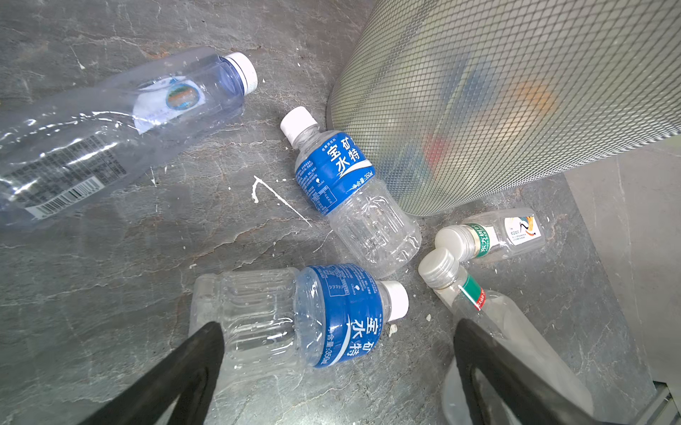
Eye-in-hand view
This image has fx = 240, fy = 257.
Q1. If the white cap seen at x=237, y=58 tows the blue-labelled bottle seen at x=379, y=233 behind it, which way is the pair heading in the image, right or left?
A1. left

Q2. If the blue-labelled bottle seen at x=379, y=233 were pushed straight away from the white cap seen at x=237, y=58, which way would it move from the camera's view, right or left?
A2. right

